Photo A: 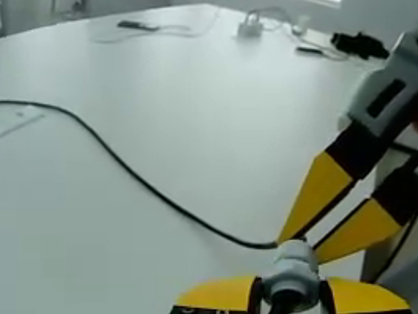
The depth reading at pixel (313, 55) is 121.6 cm.
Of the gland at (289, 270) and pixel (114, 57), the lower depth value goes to the gland at (289, 270).
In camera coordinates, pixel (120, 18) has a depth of 134.7 cm.
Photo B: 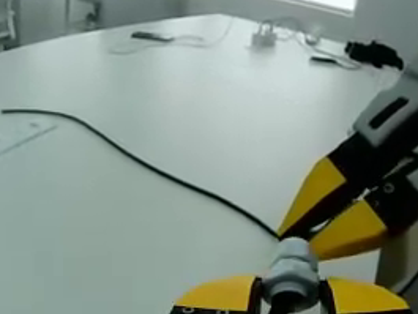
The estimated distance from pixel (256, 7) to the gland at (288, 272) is 264.6 cm.
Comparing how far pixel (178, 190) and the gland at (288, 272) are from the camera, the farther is pixel (178, 190).
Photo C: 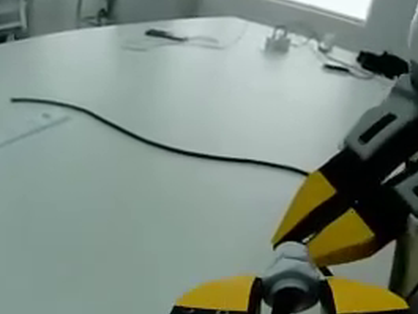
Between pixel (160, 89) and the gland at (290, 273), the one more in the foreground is the gland at (290, 273).
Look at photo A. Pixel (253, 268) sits 34.5 cm from the camera.
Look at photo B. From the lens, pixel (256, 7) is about 243.4 cm away.
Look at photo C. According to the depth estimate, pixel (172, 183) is 46.5 cm from the camera.
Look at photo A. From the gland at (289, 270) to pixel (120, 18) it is 145.5 cm.
